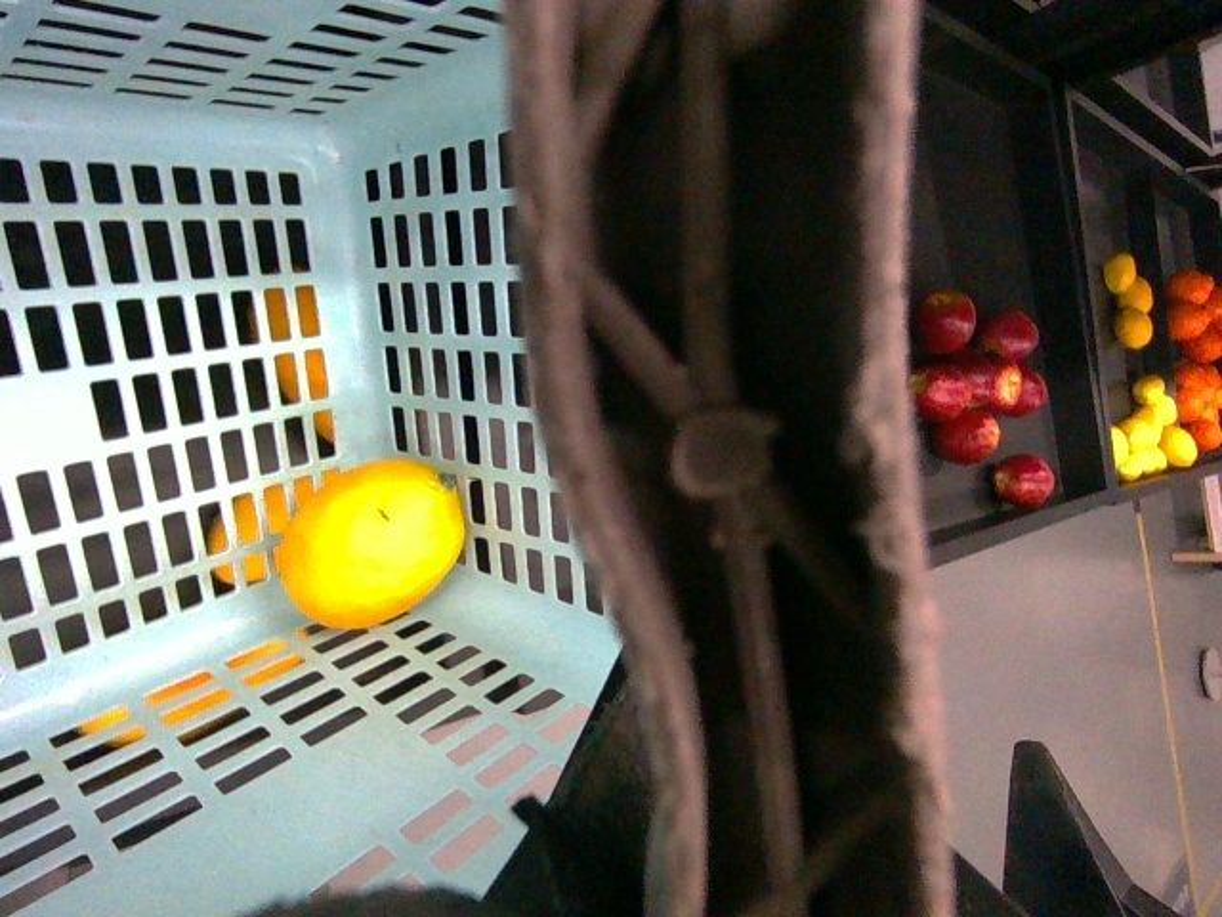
What's the depth of the rounder yellow lemon @ (371, 545) in this frame? Use cm. -> That's 30.1 cm.
20 cm: is the rounder yellow lemon @ (371, 545) wider than that? (yes/no) -> No.
